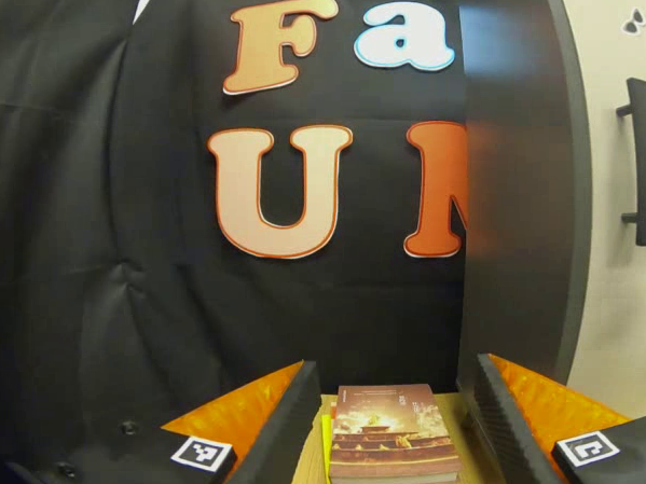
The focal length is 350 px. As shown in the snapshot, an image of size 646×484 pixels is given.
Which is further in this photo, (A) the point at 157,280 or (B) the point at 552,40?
(A) the point at 157,280

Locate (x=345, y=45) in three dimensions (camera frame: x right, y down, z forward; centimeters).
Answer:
(3.2, -50.1, 66.4)

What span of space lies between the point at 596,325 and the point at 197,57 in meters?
0.945

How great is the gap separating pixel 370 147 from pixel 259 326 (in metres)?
0.510

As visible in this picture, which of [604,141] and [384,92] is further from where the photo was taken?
[384,92]

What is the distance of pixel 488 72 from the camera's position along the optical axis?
0.382m

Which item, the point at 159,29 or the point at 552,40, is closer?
the point at 552,40

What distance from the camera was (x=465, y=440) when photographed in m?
0.507

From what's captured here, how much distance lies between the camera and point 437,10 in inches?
24.57

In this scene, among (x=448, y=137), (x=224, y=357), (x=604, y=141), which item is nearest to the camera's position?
(x=604, y=141)

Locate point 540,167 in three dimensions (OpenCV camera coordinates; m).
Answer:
(0.199, -0.076, 0.264)

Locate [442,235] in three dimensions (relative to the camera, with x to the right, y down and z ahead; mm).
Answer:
(237, -12, 655)

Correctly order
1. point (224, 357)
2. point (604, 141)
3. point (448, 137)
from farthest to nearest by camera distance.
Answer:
1. point (224, 357)
2. point (448, 137)
3. point (604, 141)

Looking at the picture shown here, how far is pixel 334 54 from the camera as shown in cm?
66.8

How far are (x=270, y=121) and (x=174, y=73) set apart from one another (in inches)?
12.46

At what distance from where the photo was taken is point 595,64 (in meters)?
0.178

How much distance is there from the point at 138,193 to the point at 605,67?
85.6cm

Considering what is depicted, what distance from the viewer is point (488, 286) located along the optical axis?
0.427 metres

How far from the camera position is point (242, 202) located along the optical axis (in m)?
0.717

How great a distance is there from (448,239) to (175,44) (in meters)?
0.860

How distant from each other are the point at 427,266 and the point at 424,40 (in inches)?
22.99

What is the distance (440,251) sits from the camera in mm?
660

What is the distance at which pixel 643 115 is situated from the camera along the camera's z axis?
0.556 feet
